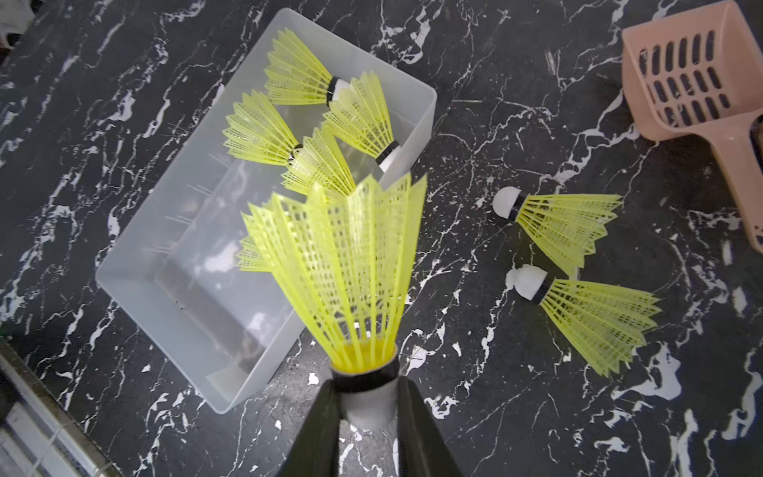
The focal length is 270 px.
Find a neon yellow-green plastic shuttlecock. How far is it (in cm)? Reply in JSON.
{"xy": [263, 141], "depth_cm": 24.0}
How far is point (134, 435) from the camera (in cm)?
27.2
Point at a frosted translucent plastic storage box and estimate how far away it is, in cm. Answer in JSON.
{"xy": [218, 317], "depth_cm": 27.3}
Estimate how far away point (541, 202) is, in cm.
21.1
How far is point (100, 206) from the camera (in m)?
0.320
